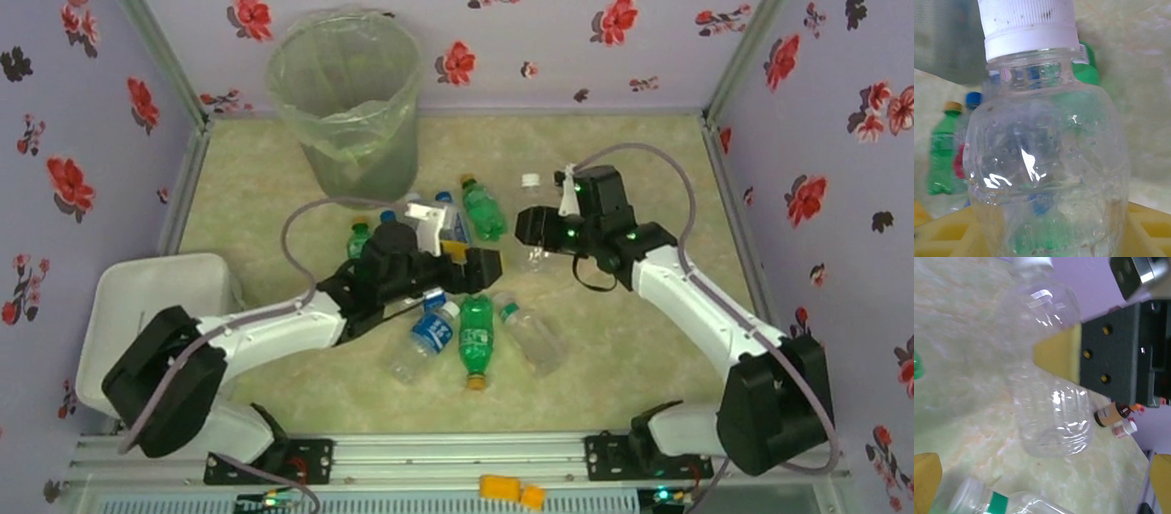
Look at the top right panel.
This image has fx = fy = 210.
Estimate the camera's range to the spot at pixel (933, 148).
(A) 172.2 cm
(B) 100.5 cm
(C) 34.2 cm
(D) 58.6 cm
C
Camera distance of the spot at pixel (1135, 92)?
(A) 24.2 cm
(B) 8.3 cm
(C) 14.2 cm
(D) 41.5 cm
A
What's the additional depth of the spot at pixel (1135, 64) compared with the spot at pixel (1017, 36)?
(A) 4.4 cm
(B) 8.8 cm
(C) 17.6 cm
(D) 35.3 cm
C
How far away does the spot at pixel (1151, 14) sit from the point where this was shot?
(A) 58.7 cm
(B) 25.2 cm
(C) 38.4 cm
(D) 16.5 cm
B
